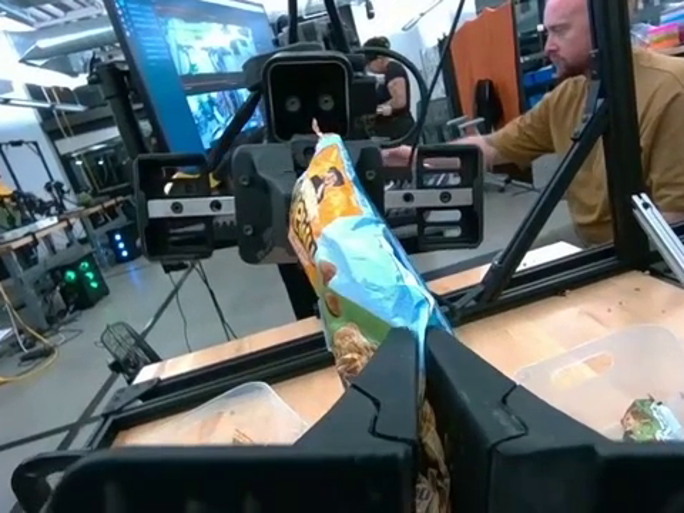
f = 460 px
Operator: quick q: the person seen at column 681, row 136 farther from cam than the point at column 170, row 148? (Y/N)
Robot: N
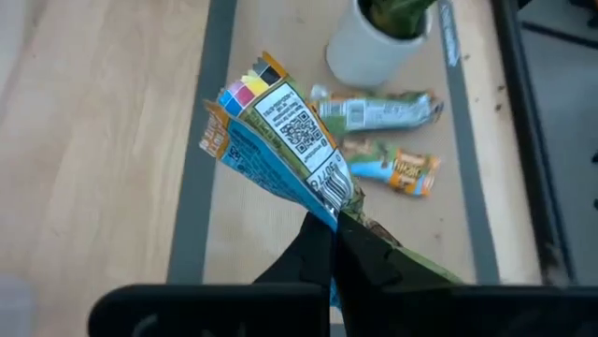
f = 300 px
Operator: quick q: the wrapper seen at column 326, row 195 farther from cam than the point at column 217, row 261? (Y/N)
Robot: N
